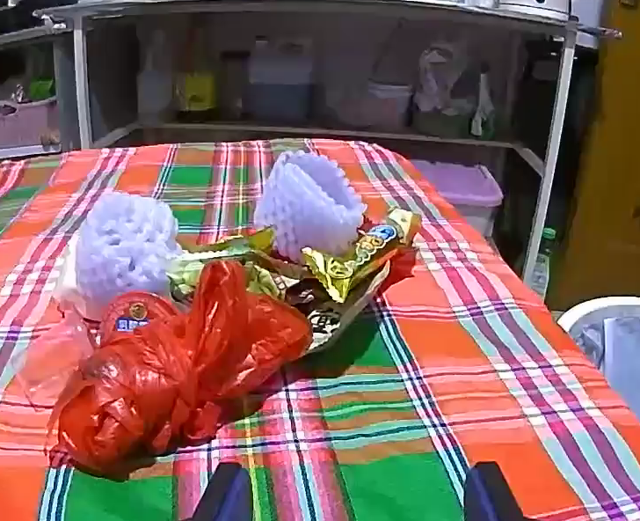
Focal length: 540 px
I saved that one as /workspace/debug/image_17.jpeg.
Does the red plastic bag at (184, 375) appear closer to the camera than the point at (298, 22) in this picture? yes
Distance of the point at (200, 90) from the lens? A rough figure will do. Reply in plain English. It's roughly 52 inches from the lens.
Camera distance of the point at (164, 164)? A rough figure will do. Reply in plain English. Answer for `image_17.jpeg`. I'd estimate 22 inches.
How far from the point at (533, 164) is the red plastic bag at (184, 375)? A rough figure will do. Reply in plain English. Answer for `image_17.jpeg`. It's about 44 inches.
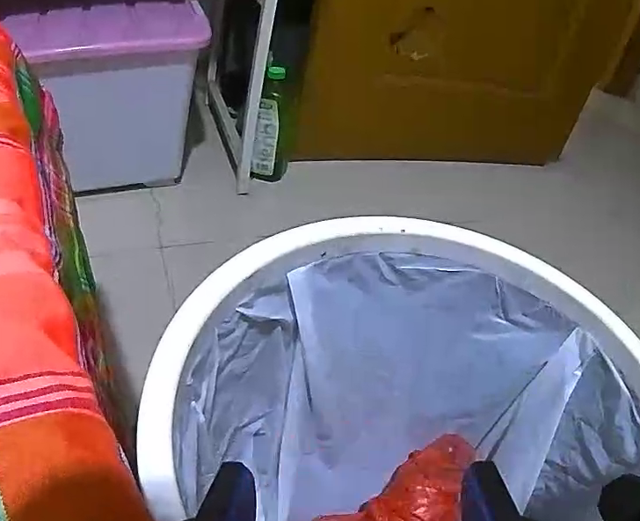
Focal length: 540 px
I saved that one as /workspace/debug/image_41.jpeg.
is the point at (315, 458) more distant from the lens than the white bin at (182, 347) yes
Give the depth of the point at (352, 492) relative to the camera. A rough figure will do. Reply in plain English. Roughly 13 inches.
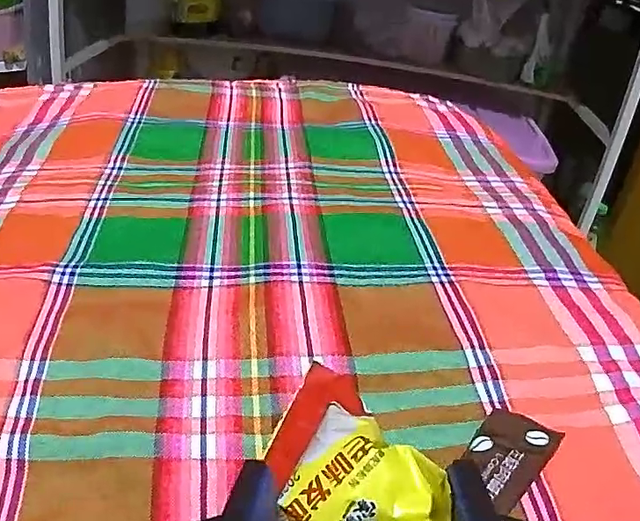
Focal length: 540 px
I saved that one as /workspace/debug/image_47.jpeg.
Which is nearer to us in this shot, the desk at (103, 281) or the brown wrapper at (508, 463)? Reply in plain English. The brown wrapper is closest.
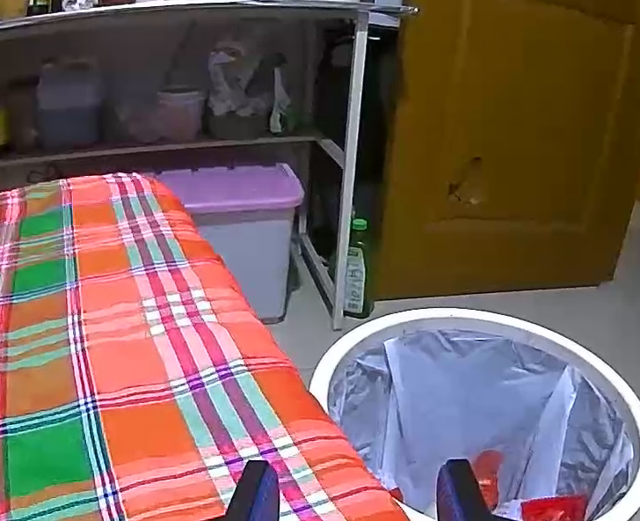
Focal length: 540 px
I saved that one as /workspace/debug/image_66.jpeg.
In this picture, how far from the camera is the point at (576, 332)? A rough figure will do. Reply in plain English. 51 inches from the camera.
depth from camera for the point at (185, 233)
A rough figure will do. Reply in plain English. 18 inches or so.
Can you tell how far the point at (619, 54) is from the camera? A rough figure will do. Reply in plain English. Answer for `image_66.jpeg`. It's about 48 inches away.
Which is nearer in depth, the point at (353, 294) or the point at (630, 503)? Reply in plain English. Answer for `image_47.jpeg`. It looks like the point at (630, 503) is nearer.
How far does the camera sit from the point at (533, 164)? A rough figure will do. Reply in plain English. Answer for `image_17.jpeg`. Estimated at 45 inches.
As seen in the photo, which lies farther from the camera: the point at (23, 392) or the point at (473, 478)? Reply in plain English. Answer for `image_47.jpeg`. The point at (23, 392), it's more distant.
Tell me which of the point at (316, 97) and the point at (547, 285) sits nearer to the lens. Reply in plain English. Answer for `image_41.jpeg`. The point at (547, 285).
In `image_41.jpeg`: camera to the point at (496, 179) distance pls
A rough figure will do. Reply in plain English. I'd estimate 52 inches.
